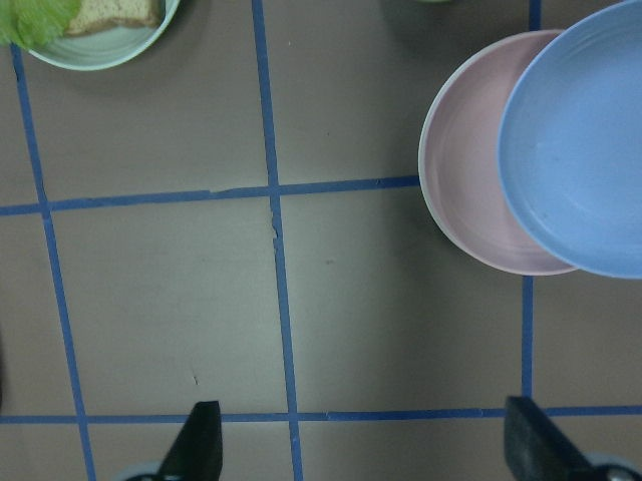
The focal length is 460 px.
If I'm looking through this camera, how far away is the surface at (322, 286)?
The depth is 0.472 m.

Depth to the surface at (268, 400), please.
It's 0.498 m away.

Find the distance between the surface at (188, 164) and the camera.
Somewhere near 0.464 m.

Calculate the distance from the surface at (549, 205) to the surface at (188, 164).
Approximately 0.348 m.

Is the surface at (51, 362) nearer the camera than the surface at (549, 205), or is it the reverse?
The surface at (549, 205) is closer.

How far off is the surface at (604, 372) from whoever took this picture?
Approximately 0.460 m.

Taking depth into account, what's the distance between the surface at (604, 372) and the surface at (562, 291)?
About 0.095 m.

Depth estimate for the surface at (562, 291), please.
I'd say 0.451 m.

